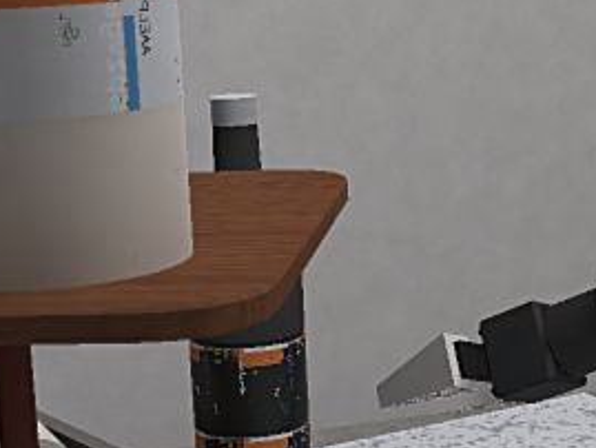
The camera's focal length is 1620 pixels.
From the camera's point of view, is pixel (122, 3) or pixel (459, 387) farther away? Tell me briefly.
Of the pair pixel (459, 387) and pixel (122, 3), the one farther out is pixel (459, 387).
Which has the larger distance to the camera, pixel (38, 227) or pixel (222, 134)? Tell me briefly.
As for pixel (38, 227) and pixel (222, 134), the farther away is pixel (222, 134).
how far between pixel (459, 387) and pixel (122, 3)
Tell me briefly.
In the real scene, pixel (459, 387) and pixel (122, 3) are separated by 65.4 centimeters, point to point.
Give me the depth of pixel (512, 355). Tell me briefly.
The camera is separated from pixel (512, 355) by 100.9 centimeters.
